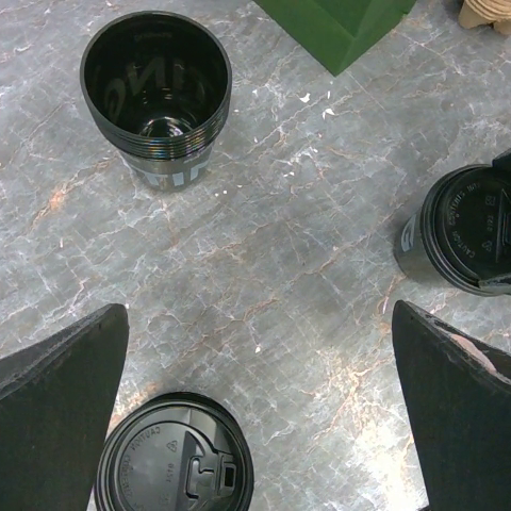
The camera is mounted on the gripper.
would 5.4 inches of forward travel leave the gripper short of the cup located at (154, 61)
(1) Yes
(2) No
(1)

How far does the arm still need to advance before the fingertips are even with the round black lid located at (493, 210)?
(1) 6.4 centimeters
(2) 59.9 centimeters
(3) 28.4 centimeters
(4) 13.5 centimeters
(4)

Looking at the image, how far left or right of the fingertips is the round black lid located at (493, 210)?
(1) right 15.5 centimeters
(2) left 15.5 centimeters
(1)

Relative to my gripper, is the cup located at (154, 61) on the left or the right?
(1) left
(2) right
(1)

